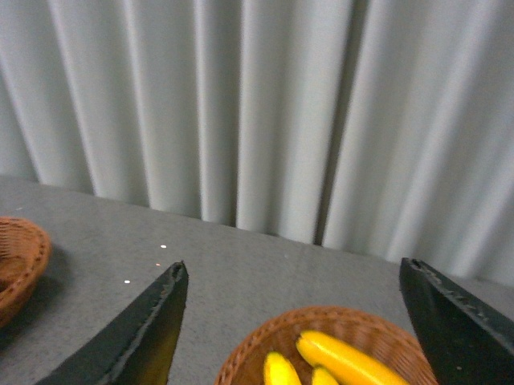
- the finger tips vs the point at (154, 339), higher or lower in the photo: Higher.
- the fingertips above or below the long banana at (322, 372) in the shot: Above.
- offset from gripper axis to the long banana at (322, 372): 6 cm to the right, 26 cm down.
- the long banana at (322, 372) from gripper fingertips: 30 cm.
